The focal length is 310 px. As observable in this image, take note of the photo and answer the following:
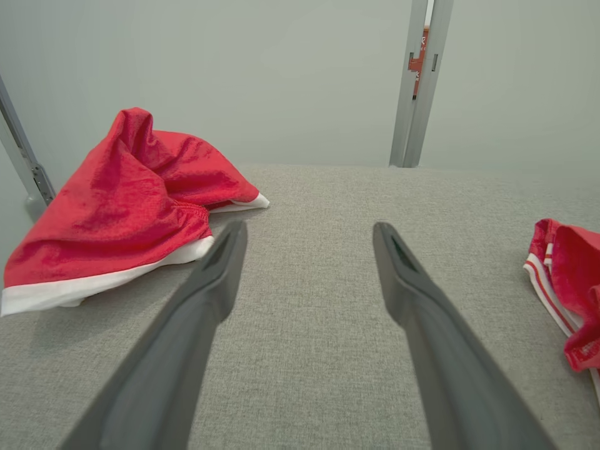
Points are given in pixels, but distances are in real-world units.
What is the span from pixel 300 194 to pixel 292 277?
146 millimetres

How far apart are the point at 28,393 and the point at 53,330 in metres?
0.05

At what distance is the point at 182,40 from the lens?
2.125 feet

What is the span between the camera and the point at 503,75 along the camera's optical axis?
0.65m

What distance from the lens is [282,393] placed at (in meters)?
0.19

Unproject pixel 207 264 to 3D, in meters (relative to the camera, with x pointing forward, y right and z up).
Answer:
(0.086, -0.026, -0.011)

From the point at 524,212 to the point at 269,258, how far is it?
0.29 meters

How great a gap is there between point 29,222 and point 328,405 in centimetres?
77.8

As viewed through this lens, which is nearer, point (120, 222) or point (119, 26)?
point (120, 222)

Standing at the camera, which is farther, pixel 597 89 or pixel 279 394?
pixel 597 89

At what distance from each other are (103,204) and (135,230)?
0.03 metres

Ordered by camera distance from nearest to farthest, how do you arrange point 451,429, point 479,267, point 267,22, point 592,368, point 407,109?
1. point 451,429
2. point 592,368
3. point 479,267
4. point 267,22
5. point 407,109

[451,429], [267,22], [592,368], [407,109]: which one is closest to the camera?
[451,429]

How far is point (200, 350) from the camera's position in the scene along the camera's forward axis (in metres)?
0.07

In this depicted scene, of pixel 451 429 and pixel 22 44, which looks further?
pixel 22 44

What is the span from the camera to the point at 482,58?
0.63 metres

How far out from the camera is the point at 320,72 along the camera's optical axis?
26.35 inches

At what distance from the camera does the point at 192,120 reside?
2.447ft

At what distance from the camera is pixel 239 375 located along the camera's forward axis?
19.9 centimetres

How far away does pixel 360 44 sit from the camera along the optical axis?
0.63 meters

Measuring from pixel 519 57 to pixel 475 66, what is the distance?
0.09 m

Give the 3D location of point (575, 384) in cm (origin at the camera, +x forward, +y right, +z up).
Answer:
(18.6, 17.3, -10.1)

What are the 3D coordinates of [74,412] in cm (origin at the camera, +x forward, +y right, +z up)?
(18.4, -13.8, -11.5)
